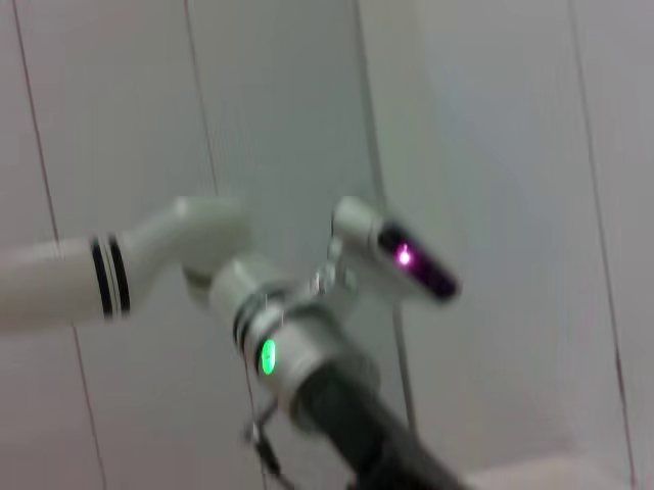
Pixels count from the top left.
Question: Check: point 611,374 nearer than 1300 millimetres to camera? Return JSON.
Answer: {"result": true}

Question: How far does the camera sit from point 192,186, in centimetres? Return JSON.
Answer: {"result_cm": 147.4}

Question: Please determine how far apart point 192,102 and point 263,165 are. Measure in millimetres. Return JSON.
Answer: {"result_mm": 219}

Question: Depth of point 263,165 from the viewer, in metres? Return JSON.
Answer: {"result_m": 1.482}

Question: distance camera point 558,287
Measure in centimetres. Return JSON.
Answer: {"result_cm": 70.2}

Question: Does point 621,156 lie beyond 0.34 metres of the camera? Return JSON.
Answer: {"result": true}

